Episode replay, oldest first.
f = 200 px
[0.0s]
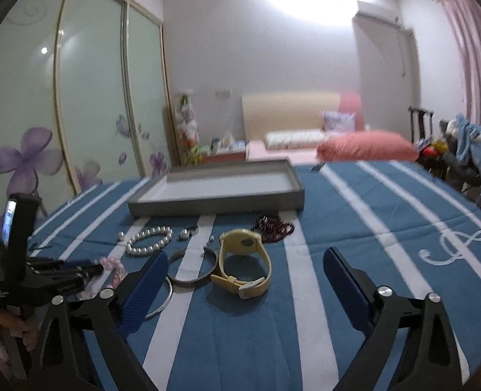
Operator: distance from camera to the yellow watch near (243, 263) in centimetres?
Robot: Around 22.7 cm.
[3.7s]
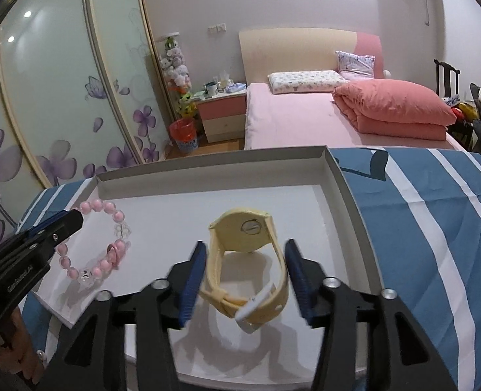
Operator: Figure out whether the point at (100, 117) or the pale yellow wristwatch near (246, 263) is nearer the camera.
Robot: The closer one is the pale yellow wristwatch near (246, 263).
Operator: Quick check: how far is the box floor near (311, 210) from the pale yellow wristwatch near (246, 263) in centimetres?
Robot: My estimate is 7.8 cm.
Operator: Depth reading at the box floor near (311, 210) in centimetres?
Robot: Its depth is about 18.0 cm.
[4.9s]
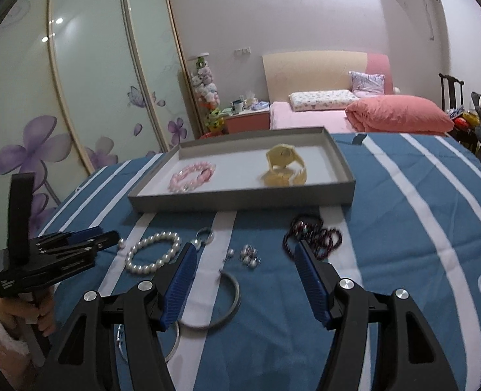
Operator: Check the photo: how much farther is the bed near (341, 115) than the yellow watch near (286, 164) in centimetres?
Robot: Around 110.9 cm, I think.
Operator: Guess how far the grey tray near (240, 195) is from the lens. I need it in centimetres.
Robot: Around 24.0 cm.
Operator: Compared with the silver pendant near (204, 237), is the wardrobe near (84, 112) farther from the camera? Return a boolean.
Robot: True
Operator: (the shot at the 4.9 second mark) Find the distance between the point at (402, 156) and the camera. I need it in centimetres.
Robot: Depth: 28.2 cm.
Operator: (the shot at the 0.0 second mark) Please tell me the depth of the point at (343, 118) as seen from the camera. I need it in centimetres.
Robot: That's 197.4 cm.
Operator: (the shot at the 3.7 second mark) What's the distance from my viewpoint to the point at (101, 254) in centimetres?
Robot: Approximately 17.9 cm.
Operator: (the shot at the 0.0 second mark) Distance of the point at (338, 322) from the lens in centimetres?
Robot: Its depth is about 13.4 cm.
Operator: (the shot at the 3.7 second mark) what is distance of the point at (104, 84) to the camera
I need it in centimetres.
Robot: Depth: 101.3 cm.
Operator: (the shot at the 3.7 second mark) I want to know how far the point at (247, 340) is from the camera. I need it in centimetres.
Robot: Close to 10.8 cm.
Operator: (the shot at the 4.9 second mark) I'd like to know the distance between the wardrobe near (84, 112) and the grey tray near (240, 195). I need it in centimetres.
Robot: About 116.3 cm, straight-line.
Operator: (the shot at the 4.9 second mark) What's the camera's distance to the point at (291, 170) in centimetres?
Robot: Maybe 31.1 cm.
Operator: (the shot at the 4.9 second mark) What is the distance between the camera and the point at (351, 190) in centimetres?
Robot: 20.8 cm or so.
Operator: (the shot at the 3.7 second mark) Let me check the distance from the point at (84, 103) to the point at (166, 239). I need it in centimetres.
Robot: About 129.3 cm apart.
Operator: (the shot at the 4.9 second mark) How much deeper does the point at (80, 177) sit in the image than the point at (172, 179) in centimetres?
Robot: By about 45.1 cm.
